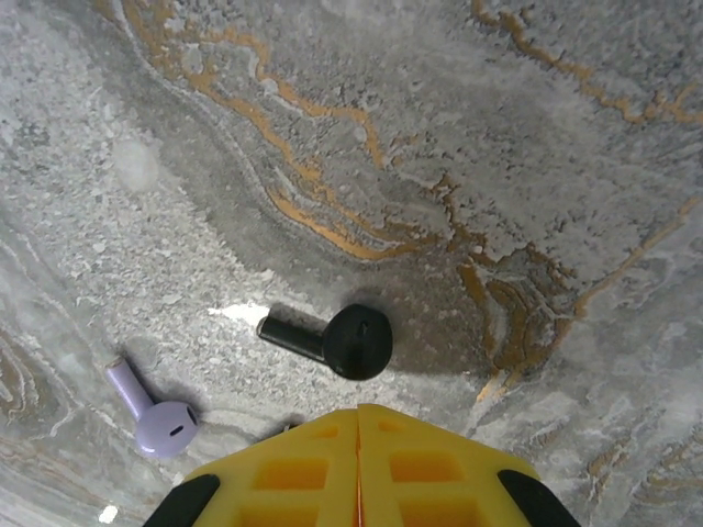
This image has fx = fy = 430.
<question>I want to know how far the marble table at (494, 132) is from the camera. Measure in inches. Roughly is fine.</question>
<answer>3 inches</answer>
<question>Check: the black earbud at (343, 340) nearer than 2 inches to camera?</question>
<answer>No</answer>
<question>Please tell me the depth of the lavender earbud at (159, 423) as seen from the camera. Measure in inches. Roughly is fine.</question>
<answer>5 inches</answer>
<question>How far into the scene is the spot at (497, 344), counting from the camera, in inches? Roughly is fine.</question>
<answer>4 inches</answer>
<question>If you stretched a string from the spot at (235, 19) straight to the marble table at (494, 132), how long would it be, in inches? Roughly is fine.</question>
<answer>2 inches</answer>
